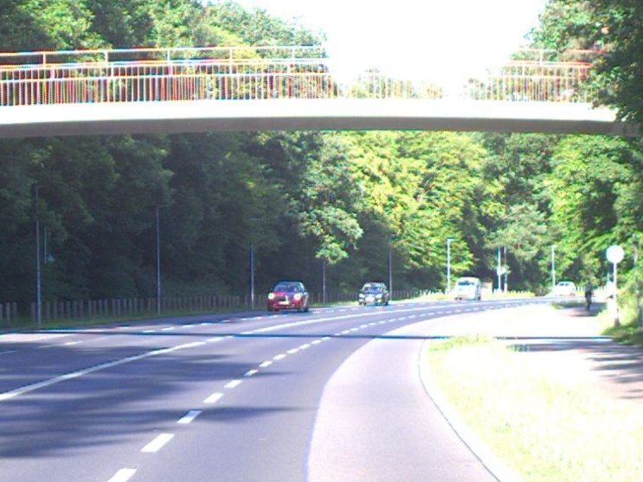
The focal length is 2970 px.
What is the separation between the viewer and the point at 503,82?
72.0m

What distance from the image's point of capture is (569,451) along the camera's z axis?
25.6 m

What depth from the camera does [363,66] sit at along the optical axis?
75.7 metres

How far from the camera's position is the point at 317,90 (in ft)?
235

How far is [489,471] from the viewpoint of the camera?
24021 millimetres
